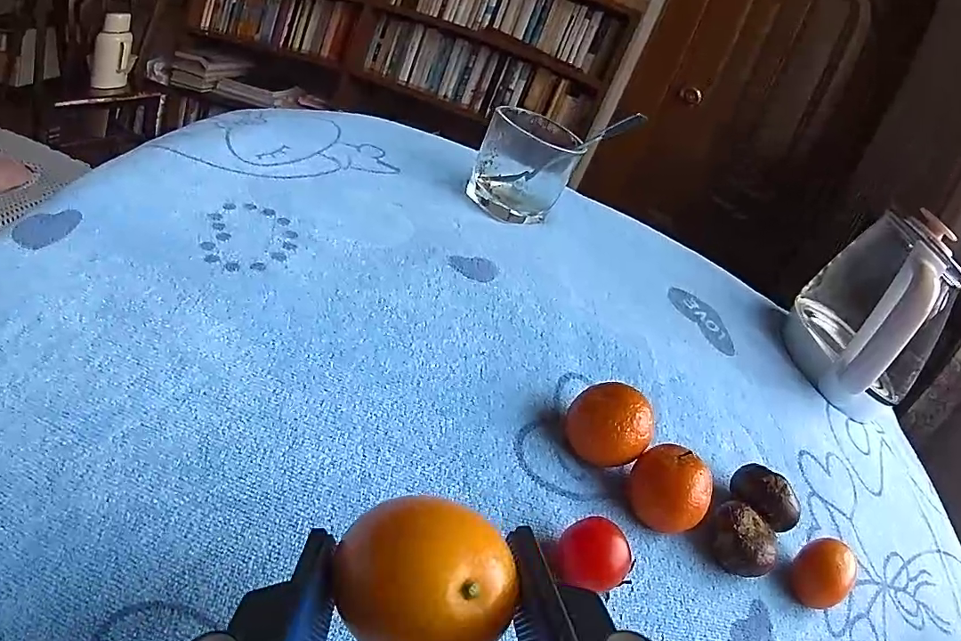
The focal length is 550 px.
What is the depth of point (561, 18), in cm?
132.7
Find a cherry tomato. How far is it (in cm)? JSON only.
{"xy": [592, 552], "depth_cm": 17.6}
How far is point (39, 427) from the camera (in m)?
0.15
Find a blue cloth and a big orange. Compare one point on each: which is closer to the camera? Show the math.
Blue cloth: at (265, 327), depth ≈ 22.0 cm
Big orange: at (423, 576), depth ≈ 9.6 cm
Comparison: 9.6 < 22.0
Closer: big orange
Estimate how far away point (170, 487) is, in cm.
15.8
